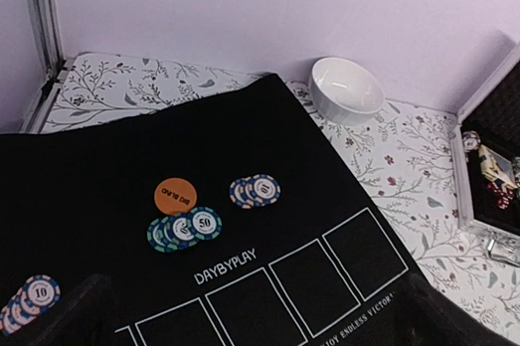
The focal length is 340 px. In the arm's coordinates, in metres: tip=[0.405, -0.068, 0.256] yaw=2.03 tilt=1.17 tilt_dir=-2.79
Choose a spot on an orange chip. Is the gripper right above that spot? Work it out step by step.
Orange chip: at (174, 195)
Spot straight below the gripper: (191, 345)
Gap right in the picture: about -0.032 m
Gap up in the picture: about 0.163 m
Picture right, in the arm's axes = (cos(yaw), sin(yaw)) = (cos(2.03), sin(2.03)) = (-0.443, 0.896)
Picture up, in the arm's axes = (-sin(yaw), cos(yaw)) = (-0.896, -0.443)
Move = gap right * picture right + gap up * picture up = -0.032 * (-0.443, 0.896) + 0.163 * (-0.896, -0.443) = (-0.132, -0.101) m
New position = tip + move = (0.405, -0.068) + (-0.132, -0.101) = (0.273, -0.169) m
Length of the move = sqrt((-0.132)^2 + (-0.101)^2) = 0.166 m
Lined up (within 0.02 m)? 0.166 >= 0.02, so no
